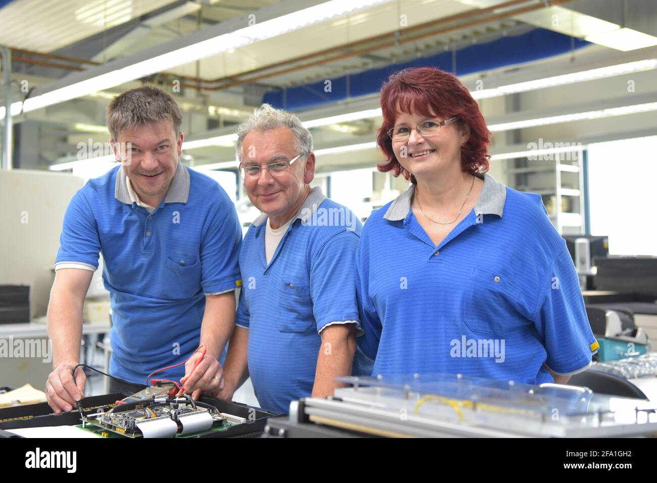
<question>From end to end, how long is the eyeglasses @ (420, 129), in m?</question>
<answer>Around 0.147m long.</answer>
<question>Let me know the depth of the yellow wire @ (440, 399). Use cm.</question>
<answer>Its depth is about 150.8cm.</answer>
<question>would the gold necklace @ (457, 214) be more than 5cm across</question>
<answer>yes</answer>
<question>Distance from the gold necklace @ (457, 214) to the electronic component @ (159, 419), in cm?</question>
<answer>roughly 72.2cm</answer>
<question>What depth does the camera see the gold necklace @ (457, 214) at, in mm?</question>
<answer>2025mm from the camera.</answer>
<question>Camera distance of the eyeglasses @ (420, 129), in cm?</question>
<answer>That's 200.8cm.</answer>
